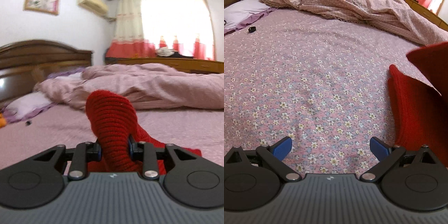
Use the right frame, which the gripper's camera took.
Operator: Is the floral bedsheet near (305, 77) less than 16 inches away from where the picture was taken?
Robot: yes
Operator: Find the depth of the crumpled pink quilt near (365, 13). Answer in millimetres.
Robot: It's about 435 millimetres away.
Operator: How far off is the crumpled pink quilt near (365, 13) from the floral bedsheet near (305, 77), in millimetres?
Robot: About 456 millimetres apart.
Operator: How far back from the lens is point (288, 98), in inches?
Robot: 8.2 inches or so.
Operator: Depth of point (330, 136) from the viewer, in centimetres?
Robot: That's 18.7 centimetres.
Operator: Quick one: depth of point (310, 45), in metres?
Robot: 0.306 metres.
